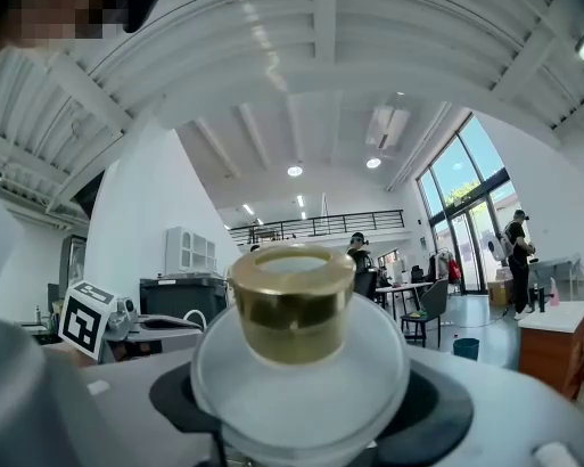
Quick one: how much further out is the spot at 457,257 than the spot at 360,256? Answer in m. Digits only.
2.37
Quick one: how much further out is the spot at 221,119 than the spot at 419,333? Answer in m. Digits only.
2.84
Quick one: how much further out is the spot at 266,189 than the spot at 455,250? Answer in m. Digits only.
2.90
What is the depth value of the spot at 240,195? Answer in m. Digits only.
6.60
